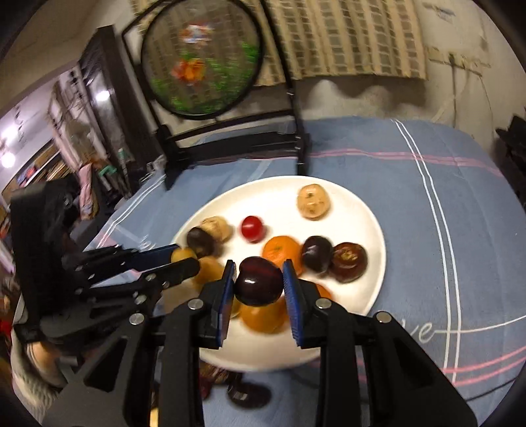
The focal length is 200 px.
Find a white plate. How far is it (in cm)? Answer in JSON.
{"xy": [269, 199], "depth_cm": 29.9}
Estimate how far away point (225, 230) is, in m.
0.263
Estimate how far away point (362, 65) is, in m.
0.597
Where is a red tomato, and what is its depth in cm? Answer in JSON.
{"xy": [252, 229], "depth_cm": 24.5}
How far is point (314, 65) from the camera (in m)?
0.712
